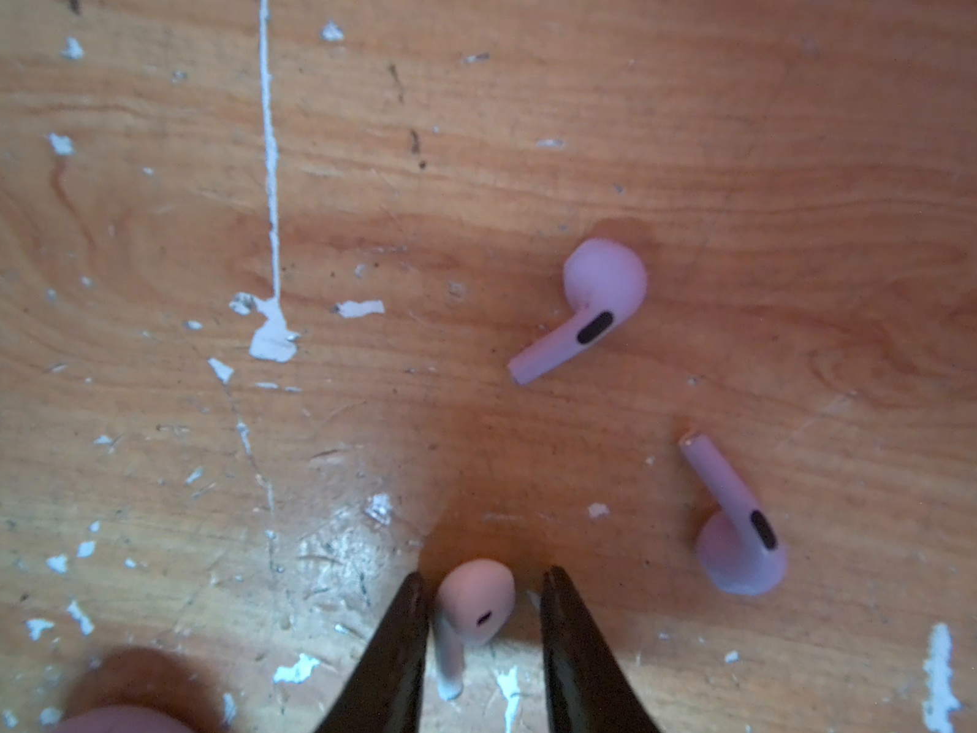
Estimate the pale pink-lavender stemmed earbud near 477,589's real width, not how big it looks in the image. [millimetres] ~13 mm
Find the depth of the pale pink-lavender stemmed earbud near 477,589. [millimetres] ~90 mm
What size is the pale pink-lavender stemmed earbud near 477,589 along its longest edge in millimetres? ~28 mm
